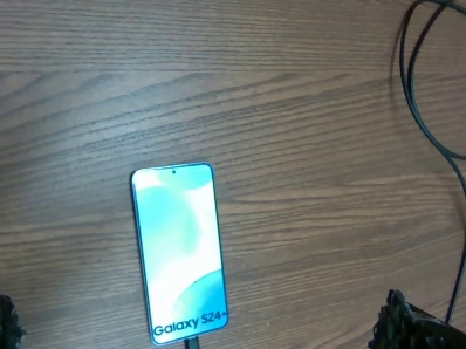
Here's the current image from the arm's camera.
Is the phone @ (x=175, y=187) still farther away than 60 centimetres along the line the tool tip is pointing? No.
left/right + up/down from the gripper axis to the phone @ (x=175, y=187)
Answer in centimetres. Left: 2.5 centimetres; down: 8.0 centimetres.
